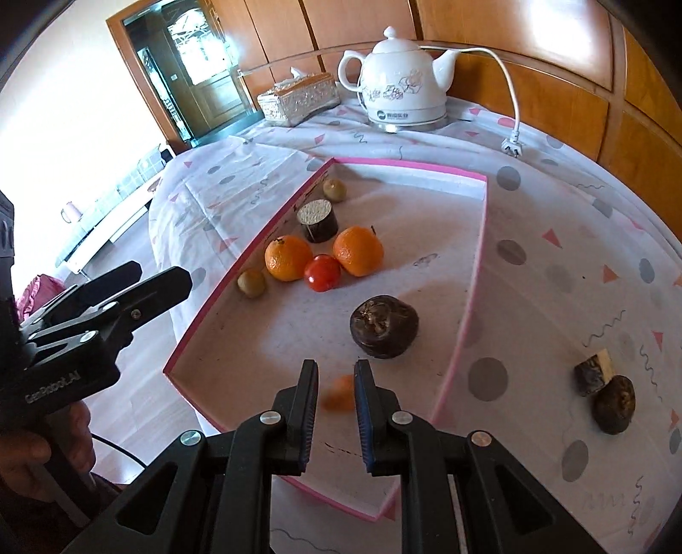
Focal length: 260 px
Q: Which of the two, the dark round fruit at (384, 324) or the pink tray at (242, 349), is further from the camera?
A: The pink tray, by depth.
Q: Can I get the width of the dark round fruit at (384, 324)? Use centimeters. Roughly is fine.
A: Somewhere near 4 cm.
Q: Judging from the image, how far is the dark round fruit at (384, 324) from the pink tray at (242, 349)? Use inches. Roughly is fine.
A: My estimate is 5 in.
